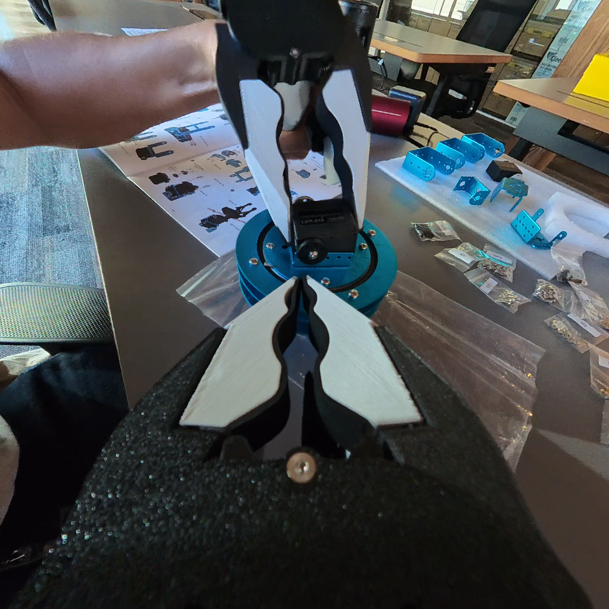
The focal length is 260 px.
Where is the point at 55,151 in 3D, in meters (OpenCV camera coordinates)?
(-1.761, -1.085, 1.808)

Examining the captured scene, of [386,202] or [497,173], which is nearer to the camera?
[386,202]

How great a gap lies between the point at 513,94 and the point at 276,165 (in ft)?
4.345

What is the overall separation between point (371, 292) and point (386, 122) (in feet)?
1.684

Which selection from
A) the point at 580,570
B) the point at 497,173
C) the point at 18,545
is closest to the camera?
the point at 580,570

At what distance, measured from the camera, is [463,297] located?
279 millimetres

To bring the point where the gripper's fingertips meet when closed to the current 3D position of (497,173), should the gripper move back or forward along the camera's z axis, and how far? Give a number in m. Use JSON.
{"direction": "forward", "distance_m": 0.291}

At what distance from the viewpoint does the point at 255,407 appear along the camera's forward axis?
0.221 ft

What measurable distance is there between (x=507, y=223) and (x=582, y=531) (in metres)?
0.356

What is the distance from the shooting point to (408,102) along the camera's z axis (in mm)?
500

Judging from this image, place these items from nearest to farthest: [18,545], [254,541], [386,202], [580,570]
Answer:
1. [254,541]
2. [580,570]
3. [18,545]
4. [386,202]

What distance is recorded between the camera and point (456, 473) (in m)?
0.054

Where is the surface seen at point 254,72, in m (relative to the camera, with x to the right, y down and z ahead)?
(-0.031, -0.144, 0.159)

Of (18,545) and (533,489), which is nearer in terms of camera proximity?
(533,489)

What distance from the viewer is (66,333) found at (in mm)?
334

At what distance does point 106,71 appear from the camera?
0.236 meters

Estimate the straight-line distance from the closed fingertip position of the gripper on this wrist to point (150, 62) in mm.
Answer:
256

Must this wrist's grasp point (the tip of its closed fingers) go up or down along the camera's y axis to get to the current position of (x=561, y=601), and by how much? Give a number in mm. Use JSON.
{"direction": "down", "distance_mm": 61}

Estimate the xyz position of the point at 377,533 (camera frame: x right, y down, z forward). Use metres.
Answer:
(0.012, 0.039, 0.043)

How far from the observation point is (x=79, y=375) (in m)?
0.346

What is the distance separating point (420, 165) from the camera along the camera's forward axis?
0.423 m

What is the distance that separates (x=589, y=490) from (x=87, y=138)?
0.557 m

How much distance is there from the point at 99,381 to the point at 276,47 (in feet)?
1.355

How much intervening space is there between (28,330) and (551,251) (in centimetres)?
68.6

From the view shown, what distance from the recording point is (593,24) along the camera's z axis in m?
1.535

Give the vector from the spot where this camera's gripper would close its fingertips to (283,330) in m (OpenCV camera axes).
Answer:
(-0.008, 0.025, -0.053)

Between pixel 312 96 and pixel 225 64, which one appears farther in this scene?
pixel 312 96
